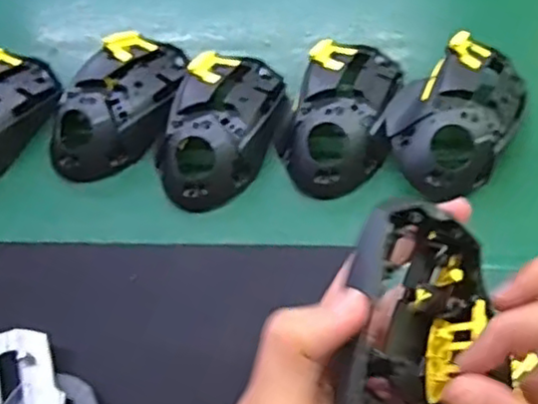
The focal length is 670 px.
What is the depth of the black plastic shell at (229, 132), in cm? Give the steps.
Edges: (251, 57), (185, 211)
True size ≈ 10.9 cm
Size in pixels = √((251 - 185)² + (211 - 57)²) = 168 px
Depth = focal length · true size / size in pixels = 670 · 10.9 / 168 = 43.5 cm
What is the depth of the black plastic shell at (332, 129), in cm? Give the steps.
Edges: (367, 45), (315, 198)
True size ≈ 10.4 cm
Size in pixels = √((367 - 315)² + (198 - 45)²) = 162 px
Depth = focal length · true size / size in pixels = 670 · 10.4 / 162 = 43.0 cm
